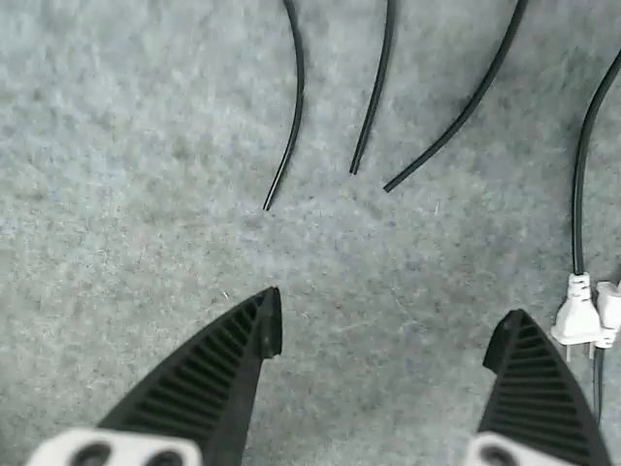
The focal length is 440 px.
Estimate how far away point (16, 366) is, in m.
0.25
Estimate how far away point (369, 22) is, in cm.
19.7
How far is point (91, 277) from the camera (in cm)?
23.3
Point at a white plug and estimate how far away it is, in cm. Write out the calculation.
Position in the image: (582, 321)
Opposite edges: (574, 275), (577, 344)
Apparent span = √((577 - 574)² + (344 - 275)²) = 69 px
Physical span ≈ 3.9 cm
Distance = focal length × physical span / apparent span = 440 × 3.9 / 69 = 24.9 cm
